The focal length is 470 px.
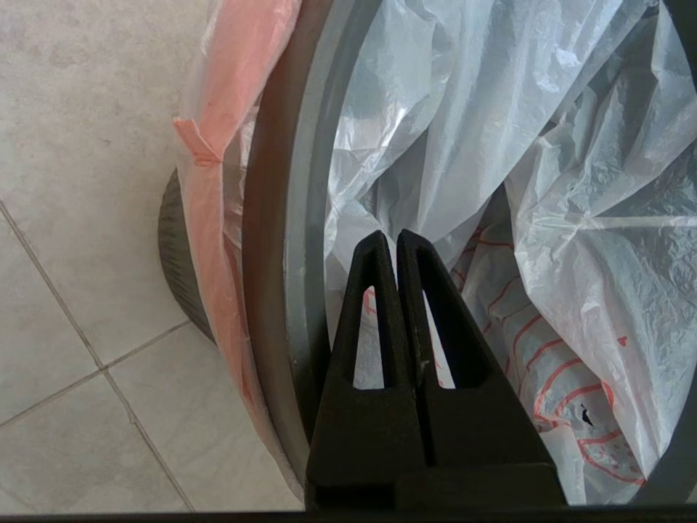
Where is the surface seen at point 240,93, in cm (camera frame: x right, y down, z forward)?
(-2.0, -3.2, 9.0)

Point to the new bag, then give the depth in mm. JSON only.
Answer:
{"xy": [574, 181], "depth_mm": 238}

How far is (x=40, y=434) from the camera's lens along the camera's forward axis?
0.313 m

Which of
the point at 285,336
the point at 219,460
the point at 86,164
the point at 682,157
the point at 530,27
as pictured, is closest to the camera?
the point at 285,336

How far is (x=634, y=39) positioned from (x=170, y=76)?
0.972 ft

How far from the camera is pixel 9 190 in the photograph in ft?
0.985

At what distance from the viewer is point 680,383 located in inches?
8.43

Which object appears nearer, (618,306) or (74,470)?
(618,306)

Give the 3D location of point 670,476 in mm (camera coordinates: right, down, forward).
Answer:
(137, 91, 197)

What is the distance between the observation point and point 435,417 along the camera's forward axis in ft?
0.249

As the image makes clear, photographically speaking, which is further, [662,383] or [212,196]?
[662,383]

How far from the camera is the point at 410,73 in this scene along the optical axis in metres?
0.158

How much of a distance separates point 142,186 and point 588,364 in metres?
0.308

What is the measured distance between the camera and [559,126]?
0.762ft

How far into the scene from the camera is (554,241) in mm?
246

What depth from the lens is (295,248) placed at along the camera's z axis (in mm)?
89

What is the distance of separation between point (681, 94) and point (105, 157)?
0.340 metres

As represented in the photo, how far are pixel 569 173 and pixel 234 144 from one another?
19.9 cm
